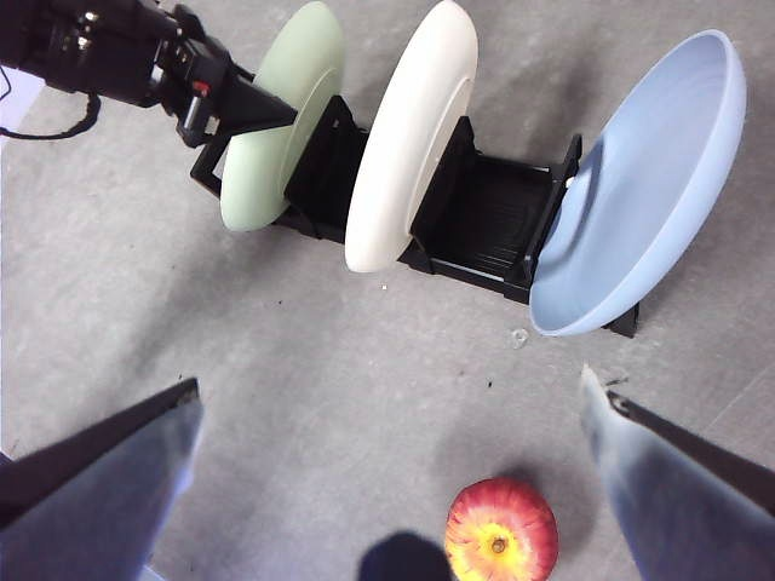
The distance from the fingertips to the apple at (501, 525) is 23.6 cm.
